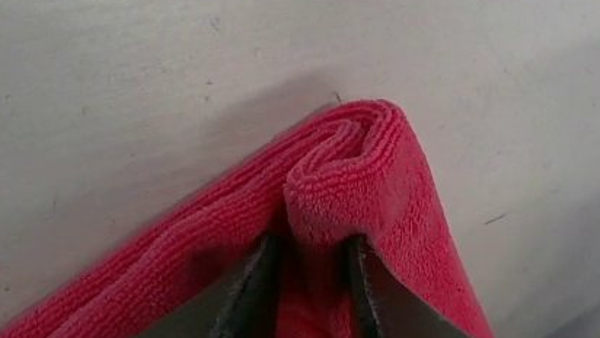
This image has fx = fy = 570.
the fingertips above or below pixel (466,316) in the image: Above
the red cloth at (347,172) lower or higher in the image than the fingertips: Higher
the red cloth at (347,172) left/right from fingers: Right by 9 mm
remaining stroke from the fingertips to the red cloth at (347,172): 8 mm
